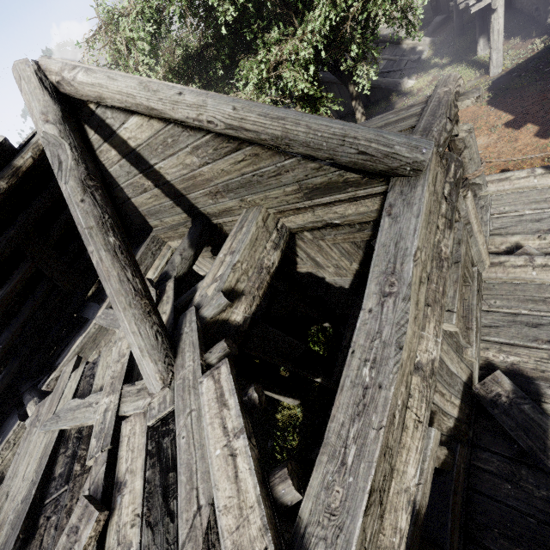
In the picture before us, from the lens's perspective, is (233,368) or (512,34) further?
(512,34)

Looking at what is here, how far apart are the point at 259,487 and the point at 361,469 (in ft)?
2.25

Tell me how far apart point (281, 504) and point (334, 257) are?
4.34m

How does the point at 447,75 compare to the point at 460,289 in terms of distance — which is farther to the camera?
the point at 447,75

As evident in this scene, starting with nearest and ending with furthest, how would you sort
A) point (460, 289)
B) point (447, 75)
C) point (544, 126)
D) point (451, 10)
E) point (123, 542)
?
point (123, 542) → point (460, 289) → point (447, 75) → point (544, 126) → point (451, 10)

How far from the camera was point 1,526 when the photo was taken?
124 inches

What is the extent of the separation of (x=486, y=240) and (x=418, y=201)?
361cm

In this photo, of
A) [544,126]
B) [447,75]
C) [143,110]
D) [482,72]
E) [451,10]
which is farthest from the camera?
[451,10]

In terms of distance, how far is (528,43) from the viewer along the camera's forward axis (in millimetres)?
11883

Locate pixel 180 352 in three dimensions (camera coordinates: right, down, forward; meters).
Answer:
(-1.15, 0.94, 3.32)

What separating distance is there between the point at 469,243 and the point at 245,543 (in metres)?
4.45

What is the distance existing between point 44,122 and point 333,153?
3.67 metres

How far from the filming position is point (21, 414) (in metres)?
5.58

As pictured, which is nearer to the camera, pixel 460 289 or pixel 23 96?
pixel 460 289

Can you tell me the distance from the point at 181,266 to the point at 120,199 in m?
2.85

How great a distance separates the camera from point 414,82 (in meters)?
15.8

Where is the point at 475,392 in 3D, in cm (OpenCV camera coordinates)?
(288, 168, 395)

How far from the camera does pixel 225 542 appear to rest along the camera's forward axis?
1.76m

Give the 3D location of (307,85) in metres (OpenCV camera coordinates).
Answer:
(0.81, -4.74, 6.88)

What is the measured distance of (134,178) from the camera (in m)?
5.46

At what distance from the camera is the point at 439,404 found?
118 inches

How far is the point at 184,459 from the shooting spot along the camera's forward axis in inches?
93.4

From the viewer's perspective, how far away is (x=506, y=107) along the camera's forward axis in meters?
10.3
